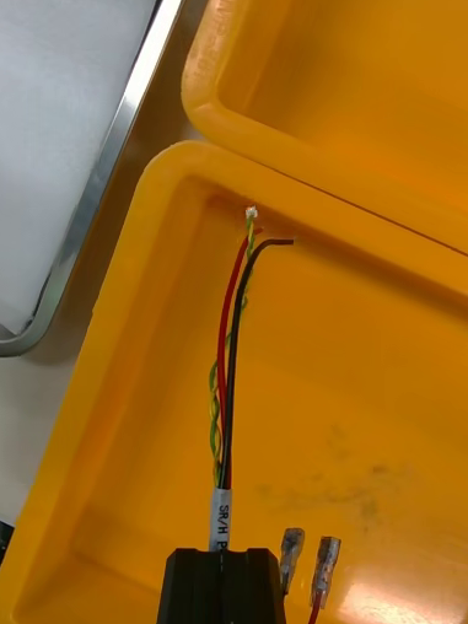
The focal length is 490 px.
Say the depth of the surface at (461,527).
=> 299 millimeters
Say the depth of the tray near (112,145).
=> 254 millimeters
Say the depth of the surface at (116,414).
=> 306 millimeters
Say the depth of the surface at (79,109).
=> 272 millimeters
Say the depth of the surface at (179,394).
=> 303 millimeters
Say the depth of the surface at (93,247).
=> 295 millimeters
